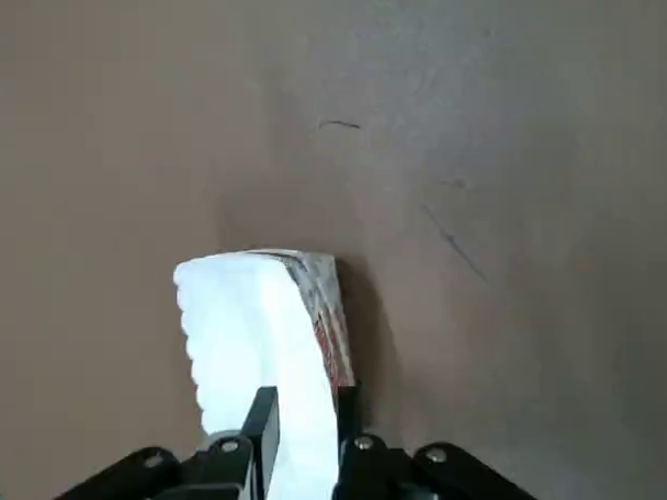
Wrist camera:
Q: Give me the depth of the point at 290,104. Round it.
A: about 0.21m
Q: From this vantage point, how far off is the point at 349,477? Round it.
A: about 0.09m
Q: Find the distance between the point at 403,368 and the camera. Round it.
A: about 0.21m
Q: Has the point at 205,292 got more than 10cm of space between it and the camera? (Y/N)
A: Y
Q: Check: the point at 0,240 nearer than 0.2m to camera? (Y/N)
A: N
